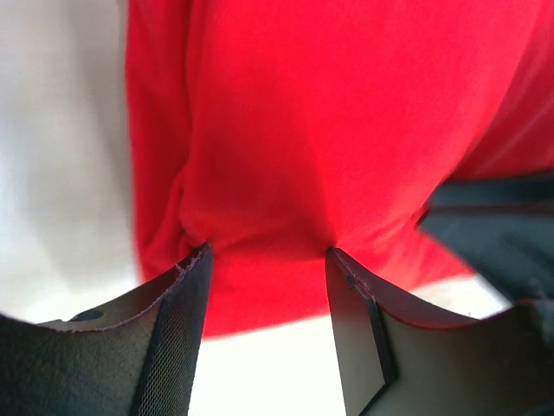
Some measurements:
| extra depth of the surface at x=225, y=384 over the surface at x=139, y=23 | 114 millimeters |
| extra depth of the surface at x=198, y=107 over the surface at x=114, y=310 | 41 millimeters |
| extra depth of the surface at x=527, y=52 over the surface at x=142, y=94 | 54 millimeters |
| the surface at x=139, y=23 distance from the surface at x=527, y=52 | 181 millimeters |
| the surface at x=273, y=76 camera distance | 117 millimeters |
